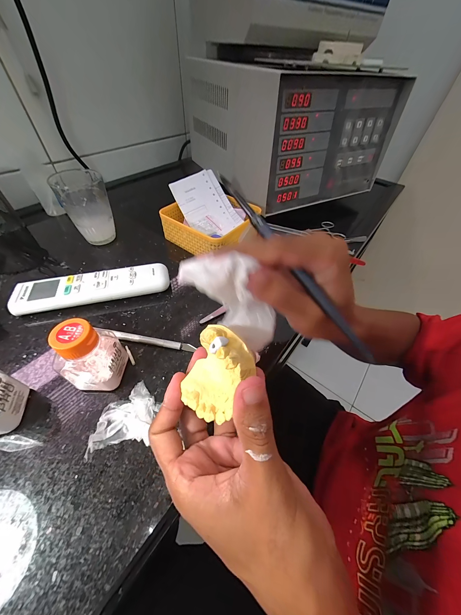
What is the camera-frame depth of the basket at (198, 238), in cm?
38.4
